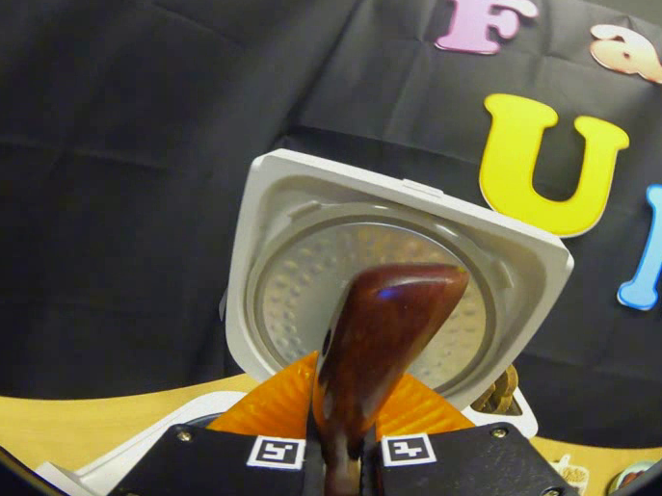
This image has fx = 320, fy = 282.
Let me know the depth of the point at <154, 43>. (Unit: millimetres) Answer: 462 millimetres
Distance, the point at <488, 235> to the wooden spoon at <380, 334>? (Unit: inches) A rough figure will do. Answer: 5 inches
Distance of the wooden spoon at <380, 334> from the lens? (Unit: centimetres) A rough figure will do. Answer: 7 centimetres
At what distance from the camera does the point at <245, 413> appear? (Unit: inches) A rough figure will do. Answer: 3 inches
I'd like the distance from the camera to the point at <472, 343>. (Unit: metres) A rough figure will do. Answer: 0.19 metres
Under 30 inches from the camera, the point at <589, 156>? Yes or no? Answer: yes
